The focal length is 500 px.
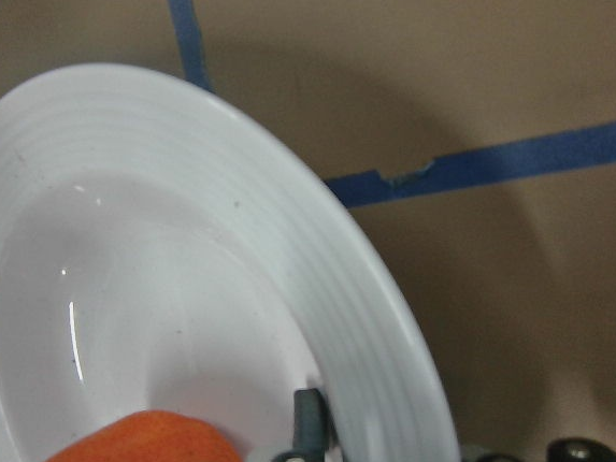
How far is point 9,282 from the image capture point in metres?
0.19

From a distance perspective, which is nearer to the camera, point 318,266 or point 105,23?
point 318,266

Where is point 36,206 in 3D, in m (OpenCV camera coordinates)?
(-0.097, -0.009, 0.176)

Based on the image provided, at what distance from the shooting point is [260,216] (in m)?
0.13

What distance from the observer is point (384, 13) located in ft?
0.46

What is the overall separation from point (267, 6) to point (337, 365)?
4.20 inches

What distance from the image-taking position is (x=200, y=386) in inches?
7.31

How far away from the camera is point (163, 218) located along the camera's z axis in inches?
6.51

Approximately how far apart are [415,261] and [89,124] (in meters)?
0.10

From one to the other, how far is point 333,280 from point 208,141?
50 millimetres

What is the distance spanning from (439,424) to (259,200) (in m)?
0.07

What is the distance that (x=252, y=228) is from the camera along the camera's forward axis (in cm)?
12.9

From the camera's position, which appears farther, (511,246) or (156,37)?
(156,37)

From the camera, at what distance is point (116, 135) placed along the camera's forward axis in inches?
5.75

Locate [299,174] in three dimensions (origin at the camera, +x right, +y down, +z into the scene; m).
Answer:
(-0.002, -0.013, 0.119)

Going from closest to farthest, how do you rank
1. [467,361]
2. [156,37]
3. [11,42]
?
[467,361]
[156,37]
[11,42]

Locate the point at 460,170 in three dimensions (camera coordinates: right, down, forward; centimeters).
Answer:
(4.2, -1.7, 14.0)

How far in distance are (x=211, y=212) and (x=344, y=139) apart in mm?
46

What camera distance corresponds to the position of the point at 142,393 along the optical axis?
0.20m

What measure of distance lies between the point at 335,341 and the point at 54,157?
0.11 meters

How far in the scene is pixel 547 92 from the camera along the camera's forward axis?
12.8 cm

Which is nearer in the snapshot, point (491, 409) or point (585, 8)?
point (585, 8)

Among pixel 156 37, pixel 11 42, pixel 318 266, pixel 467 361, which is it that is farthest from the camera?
pixel 11 42
